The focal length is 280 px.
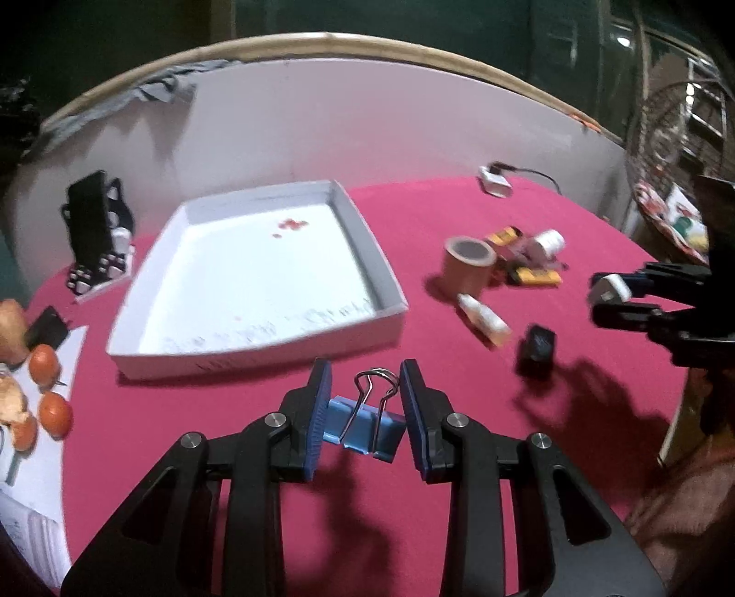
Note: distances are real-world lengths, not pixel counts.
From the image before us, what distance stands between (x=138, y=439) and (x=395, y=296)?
0.24 meters

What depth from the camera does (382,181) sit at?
0.52 meters

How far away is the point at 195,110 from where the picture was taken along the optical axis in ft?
0.97

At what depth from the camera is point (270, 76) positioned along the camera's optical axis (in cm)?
31.4

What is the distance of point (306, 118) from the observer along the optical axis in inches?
15.15

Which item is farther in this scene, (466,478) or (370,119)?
(370,119)

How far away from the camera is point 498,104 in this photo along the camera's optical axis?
0.51 metres

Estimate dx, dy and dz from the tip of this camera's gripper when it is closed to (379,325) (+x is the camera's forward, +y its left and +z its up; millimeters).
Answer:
(81, -12, 16)

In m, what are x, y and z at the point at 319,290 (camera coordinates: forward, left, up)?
(0.280, 0.044, 0.011)

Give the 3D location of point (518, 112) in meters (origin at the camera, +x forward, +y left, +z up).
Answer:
(0.544, -0.410, 0.501)

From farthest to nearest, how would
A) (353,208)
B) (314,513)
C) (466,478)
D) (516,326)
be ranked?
(353,208) → (516,326) → (314,513) → (466,478)

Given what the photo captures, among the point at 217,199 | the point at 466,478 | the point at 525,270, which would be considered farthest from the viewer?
the point at 217,199

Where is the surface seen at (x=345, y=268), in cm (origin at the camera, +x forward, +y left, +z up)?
(30.9, 2.0, 3.6)

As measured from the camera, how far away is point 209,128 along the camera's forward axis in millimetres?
324

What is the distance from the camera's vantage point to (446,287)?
0.911ft

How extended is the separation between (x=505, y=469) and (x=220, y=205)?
0.47 meters

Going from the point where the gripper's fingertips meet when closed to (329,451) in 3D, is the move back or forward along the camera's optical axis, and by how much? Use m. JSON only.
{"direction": "forward", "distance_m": 0.033}

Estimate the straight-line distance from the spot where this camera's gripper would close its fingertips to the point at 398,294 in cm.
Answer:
10.6

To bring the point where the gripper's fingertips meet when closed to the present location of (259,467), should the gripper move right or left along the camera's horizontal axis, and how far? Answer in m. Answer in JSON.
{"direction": "left", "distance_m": 0.026}

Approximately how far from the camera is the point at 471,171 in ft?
1.96

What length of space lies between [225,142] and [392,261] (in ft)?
1.04

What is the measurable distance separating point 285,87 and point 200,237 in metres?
0.27

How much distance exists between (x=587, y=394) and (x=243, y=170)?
0.54m

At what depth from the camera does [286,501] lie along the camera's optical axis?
0.14m

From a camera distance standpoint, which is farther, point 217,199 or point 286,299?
point 217,199

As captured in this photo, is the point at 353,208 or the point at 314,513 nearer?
the point at 314,513

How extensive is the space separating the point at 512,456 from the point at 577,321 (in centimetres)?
27.3
